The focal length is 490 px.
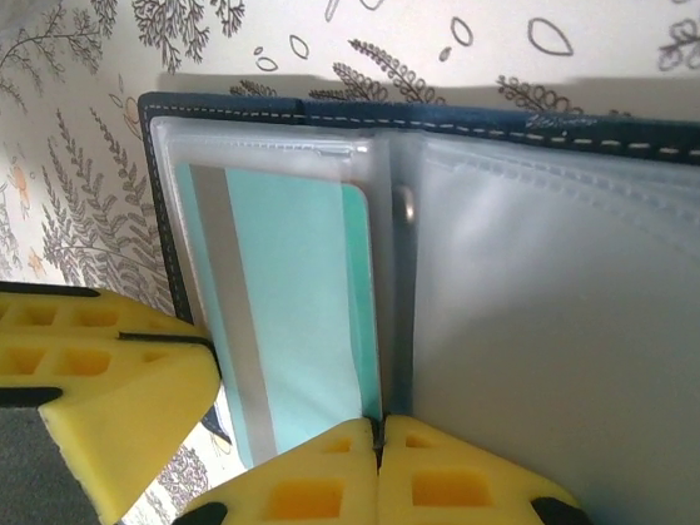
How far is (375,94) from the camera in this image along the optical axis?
0.083 metres

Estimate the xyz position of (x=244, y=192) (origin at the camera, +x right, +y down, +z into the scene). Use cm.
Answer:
(-2.0, -1.3, 9.4)

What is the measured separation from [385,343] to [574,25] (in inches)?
2.15

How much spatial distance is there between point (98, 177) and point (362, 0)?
127 mm

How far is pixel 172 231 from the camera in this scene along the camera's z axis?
0.416 feet

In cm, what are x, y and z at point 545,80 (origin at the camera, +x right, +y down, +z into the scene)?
(2.6, -2.5, 6.4)

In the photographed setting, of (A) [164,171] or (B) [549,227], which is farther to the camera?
(A) [164,171]

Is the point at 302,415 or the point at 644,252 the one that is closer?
the point at 644,252

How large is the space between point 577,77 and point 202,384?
10.7 cm

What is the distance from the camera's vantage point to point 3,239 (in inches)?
11.07

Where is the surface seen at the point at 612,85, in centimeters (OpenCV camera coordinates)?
(3.3, -2.2, 5.9)

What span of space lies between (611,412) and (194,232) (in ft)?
0.293

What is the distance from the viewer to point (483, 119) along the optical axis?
7.0 centimetres

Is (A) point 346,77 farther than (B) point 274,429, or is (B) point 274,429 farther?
(B) point 274,429

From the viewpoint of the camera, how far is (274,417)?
0.114 meters

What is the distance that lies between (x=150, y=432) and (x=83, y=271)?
4.77 inches

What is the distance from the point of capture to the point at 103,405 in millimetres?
102

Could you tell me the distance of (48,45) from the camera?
0.167 meters

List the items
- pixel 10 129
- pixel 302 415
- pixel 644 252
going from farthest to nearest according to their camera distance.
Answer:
pixel 10 129 → pixel 302 415 → pixel 644 252

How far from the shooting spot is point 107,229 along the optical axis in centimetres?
17.8

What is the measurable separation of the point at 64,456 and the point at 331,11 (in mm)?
99

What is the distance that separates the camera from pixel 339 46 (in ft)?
0.280

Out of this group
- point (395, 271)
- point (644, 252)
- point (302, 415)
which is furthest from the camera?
point (302, 415)
